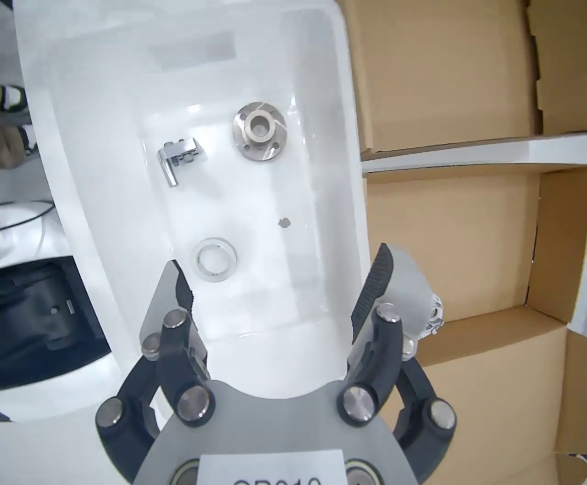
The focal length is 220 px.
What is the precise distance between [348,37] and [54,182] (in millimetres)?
321

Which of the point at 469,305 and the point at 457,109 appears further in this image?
the point at 469,305

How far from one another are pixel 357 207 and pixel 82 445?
3.259 ft

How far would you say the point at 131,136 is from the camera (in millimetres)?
221

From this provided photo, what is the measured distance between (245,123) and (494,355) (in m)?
0.393

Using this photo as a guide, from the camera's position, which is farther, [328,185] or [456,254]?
[456,254]

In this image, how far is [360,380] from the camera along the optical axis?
0.062 m

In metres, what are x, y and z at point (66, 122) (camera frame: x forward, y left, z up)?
(0.146, 0.159, 0.087)

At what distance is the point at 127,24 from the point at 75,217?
0.198 m

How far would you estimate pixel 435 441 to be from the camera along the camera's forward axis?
0.059 m

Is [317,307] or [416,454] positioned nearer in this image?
[416,454]

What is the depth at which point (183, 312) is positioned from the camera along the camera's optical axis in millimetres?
85

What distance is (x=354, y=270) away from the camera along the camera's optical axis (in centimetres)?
19.6

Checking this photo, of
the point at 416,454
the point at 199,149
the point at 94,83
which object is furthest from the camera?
the point at 199,149

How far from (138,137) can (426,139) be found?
32.3cm

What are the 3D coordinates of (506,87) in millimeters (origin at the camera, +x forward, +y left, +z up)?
(253, -285, 202)

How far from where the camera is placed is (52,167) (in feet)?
0.723

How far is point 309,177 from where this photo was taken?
0.822 ft

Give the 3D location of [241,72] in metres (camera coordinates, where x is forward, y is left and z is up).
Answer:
(0.219, 0.048, 0.176)

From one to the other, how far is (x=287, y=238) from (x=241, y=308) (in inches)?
4.08

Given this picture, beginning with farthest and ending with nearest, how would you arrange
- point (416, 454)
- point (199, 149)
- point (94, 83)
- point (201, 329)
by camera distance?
point (201, 329) → point (199, 149) → point (94, 83) → point (416, 454)

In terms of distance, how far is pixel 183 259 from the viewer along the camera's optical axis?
0.835 ft

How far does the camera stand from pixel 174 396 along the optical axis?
0.202ft
